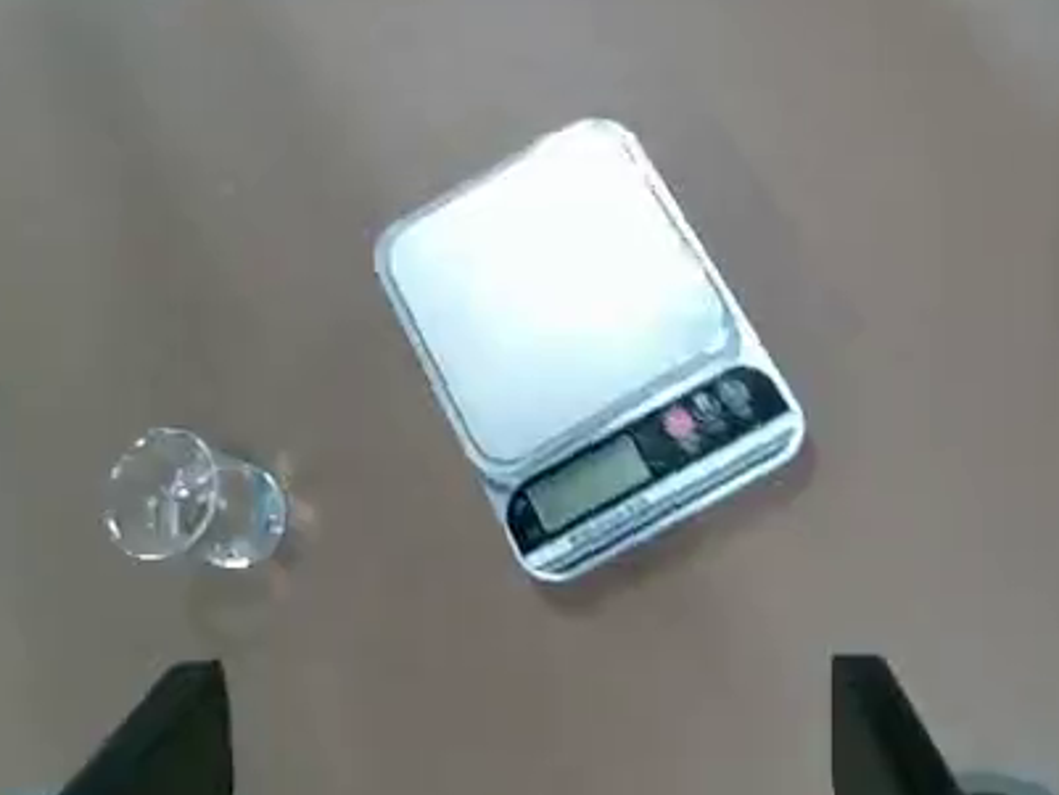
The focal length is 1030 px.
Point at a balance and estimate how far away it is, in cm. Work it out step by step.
Position in the image: (611, 392)
Edge pixels: (484, 178), (680, 522)
Apparent size = √((680 - 484)² + (522 - 178)²) = 396 px
Real size ≈ 19.8 cm
Depth = focal length · real size / apparent size = 1030 · 19.8 / 396 = 51.5 cm
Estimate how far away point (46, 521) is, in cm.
54.6
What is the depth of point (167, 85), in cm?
63.8
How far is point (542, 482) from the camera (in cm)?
47.8
